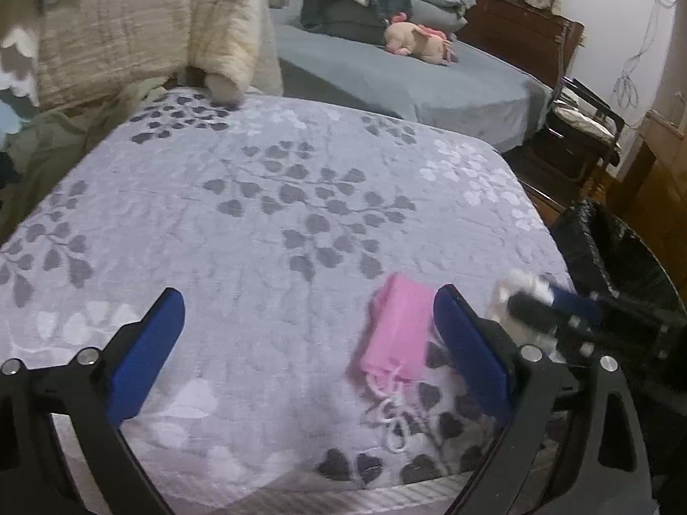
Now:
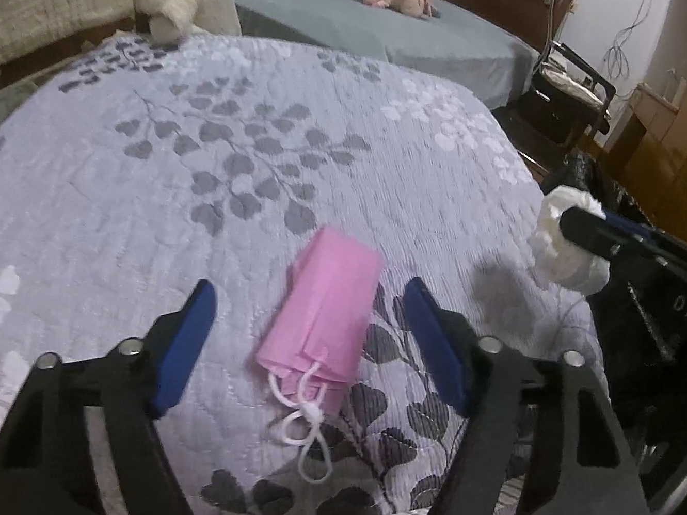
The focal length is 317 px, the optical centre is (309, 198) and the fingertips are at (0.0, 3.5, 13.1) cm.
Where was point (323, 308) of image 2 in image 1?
[400, 330]
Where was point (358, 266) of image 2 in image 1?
[421, 300]
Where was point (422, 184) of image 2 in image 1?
[457, 236]
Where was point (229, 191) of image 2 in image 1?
[314, 246]
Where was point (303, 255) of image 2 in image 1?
[381, 294]
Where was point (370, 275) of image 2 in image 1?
[429, 307]
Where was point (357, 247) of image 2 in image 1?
[419, 287]
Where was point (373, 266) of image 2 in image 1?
[430, 300]
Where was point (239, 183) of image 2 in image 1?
[321, 239]
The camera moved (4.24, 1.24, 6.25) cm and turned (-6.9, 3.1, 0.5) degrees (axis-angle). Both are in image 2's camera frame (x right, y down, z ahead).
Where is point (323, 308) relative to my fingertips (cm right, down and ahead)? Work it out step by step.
Same point in image 1: (400, 330)
Lens distortion: too large to triangulate
Depth by eye ≈ 13.2 cm
Right of the camera ≈ 0.6 cm
Down from the camera ≈ 4.8 cm
From the fingertips = (right, down, depth) - fingertips = (0.6, 4.8, 13.2) - (0.0, 3.5, 13.1) = (0.6, 1.3, 0.1) cm
Between the fingers? maybe
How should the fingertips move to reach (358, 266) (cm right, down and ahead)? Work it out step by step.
Same point in image 1: (421, 300)
Lens distortion: too large to triangulate
Depth by eye ≈ 15.3 cm
Right of the camera = (x - centre x) * depth / focal length = (358 - 309) * 15.3 / 317 = 2.4 cm
Down from the camera = (y - centre y) * depth / focal length = (266 - 198) * 15.3 / 317 = 3.3 cm
From the fingertips = (right, down, depth) - fingertips = (2.4, 3.3, 15.3) - (0.0, 3.5, 13.1) = (2.4, -0.2, 2.2) cm
Between the fingers? no
